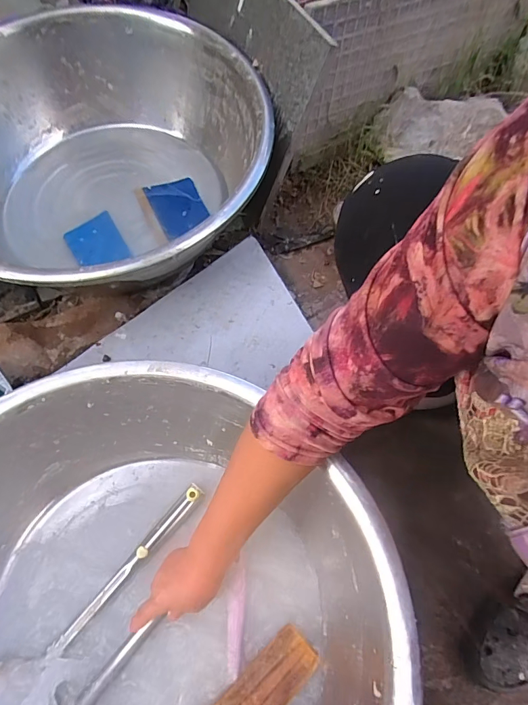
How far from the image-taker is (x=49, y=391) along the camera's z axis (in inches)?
18.17

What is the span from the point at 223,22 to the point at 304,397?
850 millimetres

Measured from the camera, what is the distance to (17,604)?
0.483 m

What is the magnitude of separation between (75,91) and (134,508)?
901 mm

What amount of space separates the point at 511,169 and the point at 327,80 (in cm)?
70.9

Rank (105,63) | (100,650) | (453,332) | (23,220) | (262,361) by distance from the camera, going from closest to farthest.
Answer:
1. (453,332)
2. (100,650)
3. (262,361)
4. (23,220)
5. (105,63)

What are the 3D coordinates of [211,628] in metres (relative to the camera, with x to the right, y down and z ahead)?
(-0.067, 0.349, 0.475)

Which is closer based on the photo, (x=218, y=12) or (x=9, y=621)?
(x=9, y=621)

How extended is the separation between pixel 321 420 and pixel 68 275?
0.423m

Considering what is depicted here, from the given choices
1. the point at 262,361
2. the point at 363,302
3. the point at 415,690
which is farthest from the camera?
the point at 262,361

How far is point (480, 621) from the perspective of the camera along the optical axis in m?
0.515

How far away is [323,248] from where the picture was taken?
82.6cm

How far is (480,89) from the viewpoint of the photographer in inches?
34.57

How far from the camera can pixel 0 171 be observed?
33.35 inches

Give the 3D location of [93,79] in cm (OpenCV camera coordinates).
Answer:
(-37.6, -58.6, 92.5)

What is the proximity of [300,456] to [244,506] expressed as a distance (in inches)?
3.08

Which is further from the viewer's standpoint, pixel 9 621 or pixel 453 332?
pixel 9 621

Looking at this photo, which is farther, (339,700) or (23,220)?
(23,220)

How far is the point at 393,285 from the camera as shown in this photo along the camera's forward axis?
9.89 inches

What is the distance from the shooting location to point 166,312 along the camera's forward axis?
0.726 meters

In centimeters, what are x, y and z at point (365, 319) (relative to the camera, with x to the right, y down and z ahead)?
(6.6, -1.9, 27.3)

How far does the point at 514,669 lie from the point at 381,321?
1.646ft

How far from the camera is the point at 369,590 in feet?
1.390
